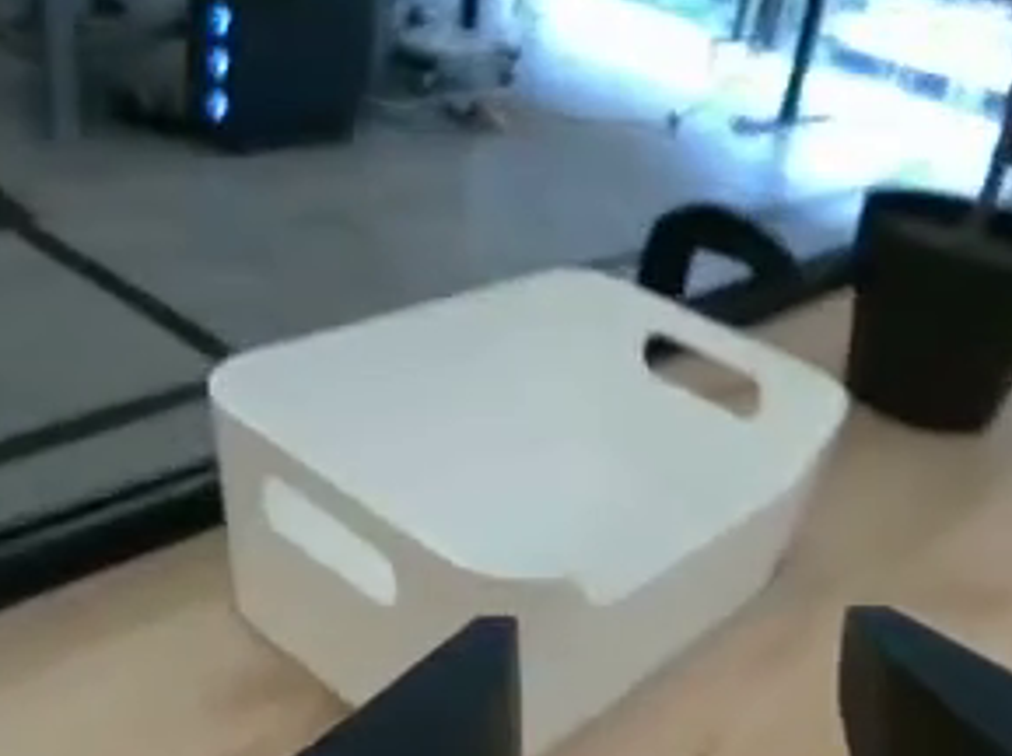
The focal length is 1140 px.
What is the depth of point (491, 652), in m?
0.094
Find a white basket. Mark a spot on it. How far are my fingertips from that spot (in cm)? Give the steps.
Where the fingertips would meet: at (678, 659), depth ≈ 11.0 cm
White basket: at (474, 470), depth ≈ 46.7 cm
Ahead = object depth - fingertip depth = 46.7 - 11.0 = 35.7 cm
Right of the fingertips ≈ -5.1 cm
Down from the fingertips ≈ -1.5 cm
Distance = √(ahead² + right² + down²) = √(35.7² + (-5.1)² + (-1.5)²) = 36.1 cm
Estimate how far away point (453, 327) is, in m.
0.433
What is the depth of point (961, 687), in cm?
8.6
